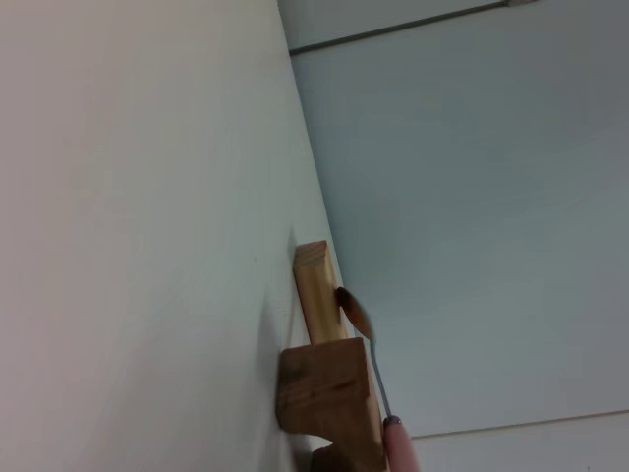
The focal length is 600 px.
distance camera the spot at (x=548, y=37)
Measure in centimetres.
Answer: Maybe 43.3 centimetres.
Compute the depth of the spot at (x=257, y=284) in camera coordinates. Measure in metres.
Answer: 0.191 metres, roughly.
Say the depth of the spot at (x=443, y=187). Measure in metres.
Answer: Roughly 0.485 metres from the viewpoint.
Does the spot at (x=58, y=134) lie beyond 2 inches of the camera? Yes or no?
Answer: yes
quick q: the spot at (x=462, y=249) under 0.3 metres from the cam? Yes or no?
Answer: no
